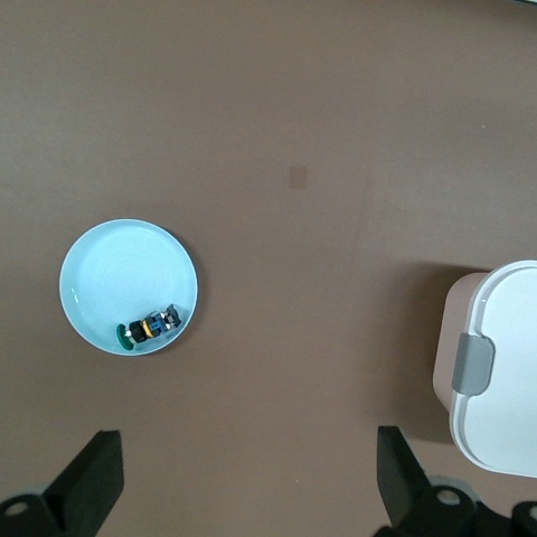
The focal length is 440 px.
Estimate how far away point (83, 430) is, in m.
0.612
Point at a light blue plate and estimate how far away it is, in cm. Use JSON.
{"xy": [125, 269], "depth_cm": 59.4}
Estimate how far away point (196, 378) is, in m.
0.609
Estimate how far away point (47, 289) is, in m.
0.596
